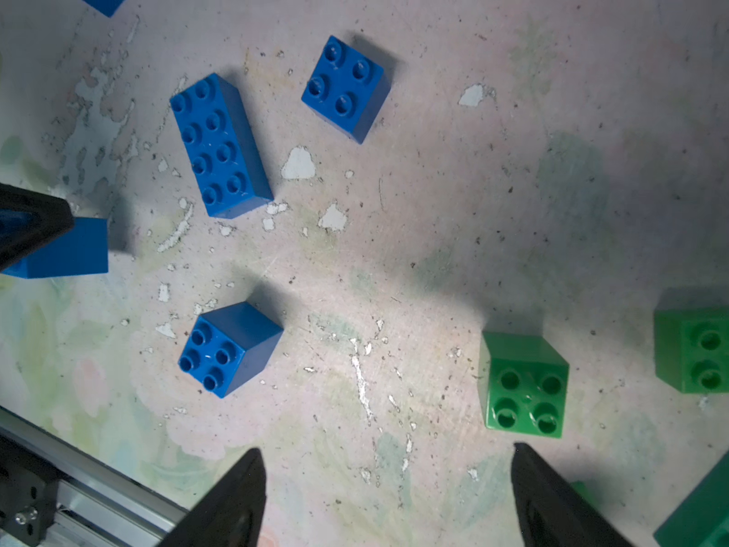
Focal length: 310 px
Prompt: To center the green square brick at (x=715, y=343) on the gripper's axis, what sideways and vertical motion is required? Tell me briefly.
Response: That's 142 millimeters to the right and 8 millimeters up.

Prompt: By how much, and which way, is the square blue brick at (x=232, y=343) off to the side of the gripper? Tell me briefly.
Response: 78 millimeters to the left or so.

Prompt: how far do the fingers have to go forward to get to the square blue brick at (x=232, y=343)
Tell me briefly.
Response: 66 millimeters.

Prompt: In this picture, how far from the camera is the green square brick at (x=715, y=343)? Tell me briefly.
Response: Close to 131 millimeters.

